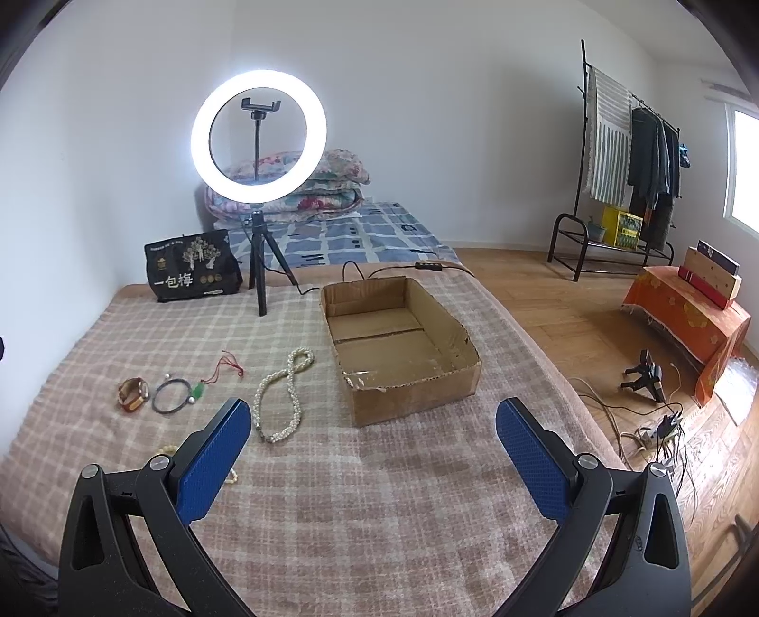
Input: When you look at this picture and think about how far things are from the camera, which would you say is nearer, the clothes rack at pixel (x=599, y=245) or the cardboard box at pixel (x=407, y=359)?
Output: the cardboard box
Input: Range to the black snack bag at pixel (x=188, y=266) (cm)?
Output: roughly 57 cm
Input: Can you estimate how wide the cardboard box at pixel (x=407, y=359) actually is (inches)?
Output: roughly 7 in
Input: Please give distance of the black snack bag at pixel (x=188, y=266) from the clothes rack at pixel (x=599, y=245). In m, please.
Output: roughly 2.17 m
